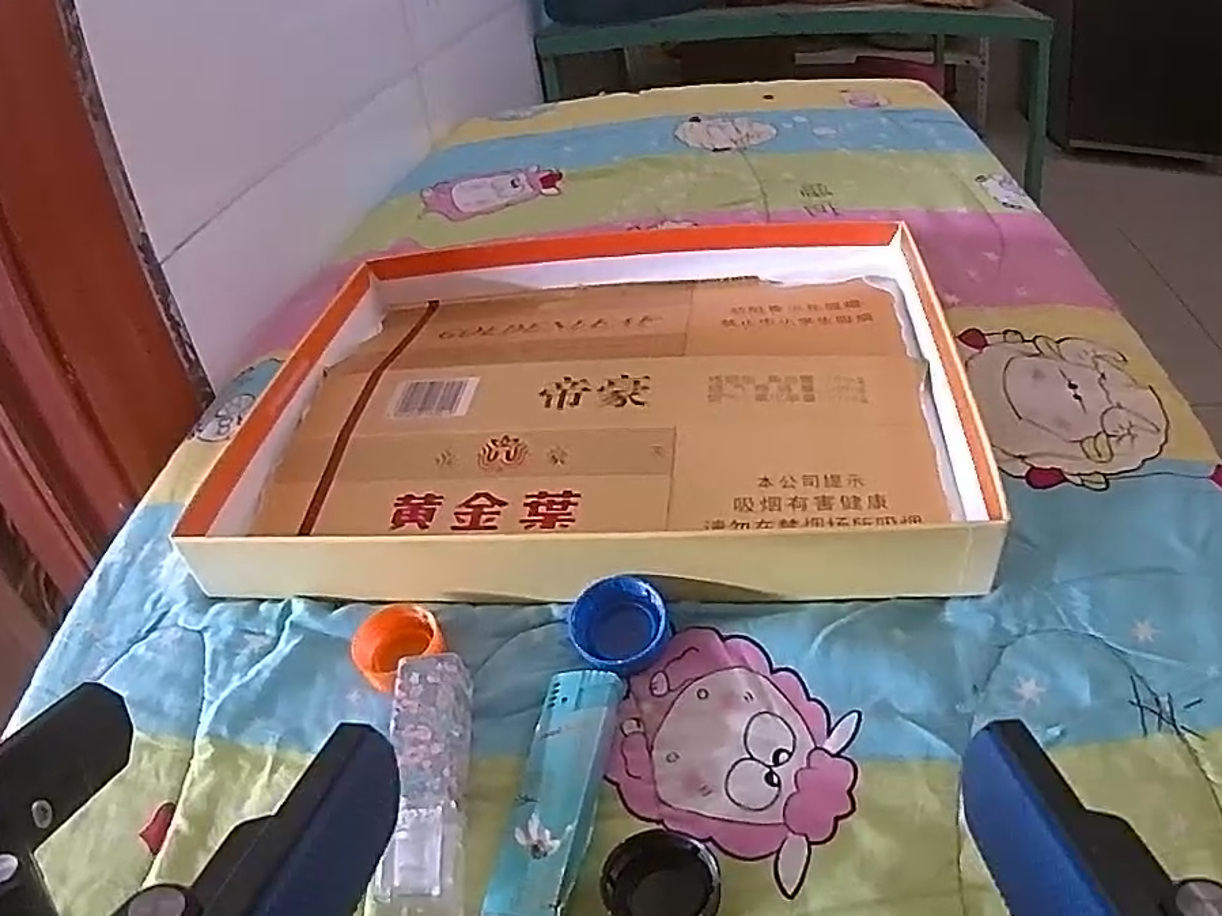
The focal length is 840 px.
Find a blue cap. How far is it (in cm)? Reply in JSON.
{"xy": [617, 620], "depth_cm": 26.6}
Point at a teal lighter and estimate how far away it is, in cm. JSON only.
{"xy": [553, 801], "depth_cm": 21.4}
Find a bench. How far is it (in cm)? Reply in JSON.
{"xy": [1172, 644], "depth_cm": 24.0}
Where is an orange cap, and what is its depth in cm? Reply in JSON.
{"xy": [400, 638], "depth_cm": 27.1}
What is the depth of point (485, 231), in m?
0.53
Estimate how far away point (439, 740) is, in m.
0.22
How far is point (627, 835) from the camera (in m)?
0.22
